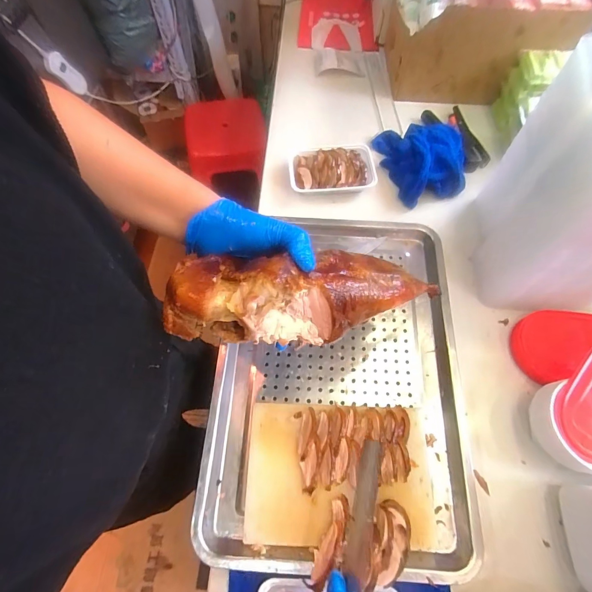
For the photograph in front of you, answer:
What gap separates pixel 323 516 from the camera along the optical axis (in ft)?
1.313

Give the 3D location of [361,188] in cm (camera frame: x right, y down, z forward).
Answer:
(12.5, -20.3, 64.0)

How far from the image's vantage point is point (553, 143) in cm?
43.6

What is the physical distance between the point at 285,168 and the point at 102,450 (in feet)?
1.872

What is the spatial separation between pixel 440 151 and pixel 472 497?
21.83 inches

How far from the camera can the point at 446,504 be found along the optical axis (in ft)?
1.375

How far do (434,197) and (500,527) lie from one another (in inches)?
20.87

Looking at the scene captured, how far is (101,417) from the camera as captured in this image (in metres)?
0.259

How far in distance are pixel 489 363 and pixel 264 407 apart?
0.354 meters

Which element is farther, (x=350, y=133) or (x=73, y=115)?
(x=350, y=133)

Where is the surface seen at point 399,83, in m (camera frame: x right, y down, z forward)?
(0.228, -0.467, 0.744)

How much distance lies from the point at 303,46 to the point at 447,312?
0.792 m

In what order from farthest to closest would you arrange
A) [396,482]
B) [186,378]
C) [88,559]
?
[88,559] > [186,378] > [396,482]

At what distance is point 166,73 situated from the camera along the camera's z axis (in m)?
1.207

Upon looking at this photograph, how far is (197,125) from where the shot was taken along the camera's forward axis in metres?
1.346

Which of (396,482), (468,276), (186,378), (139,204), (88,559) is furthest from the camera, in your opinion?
(88,559)

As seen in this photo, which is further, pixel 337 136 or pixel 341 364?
pixel 337 136

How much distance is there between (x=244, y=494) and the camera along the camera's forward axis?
16.76 inches

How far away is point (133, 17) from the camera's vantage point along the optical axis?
1.012m

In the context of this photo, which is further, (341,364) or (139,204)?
(341,364)

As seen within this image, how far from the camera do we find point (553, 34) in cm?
60.4

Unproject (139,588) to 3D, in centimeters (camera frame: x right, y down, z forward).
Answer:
(-47.0, 87.6, 101.3)

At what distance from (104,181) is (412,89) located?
2.310ft
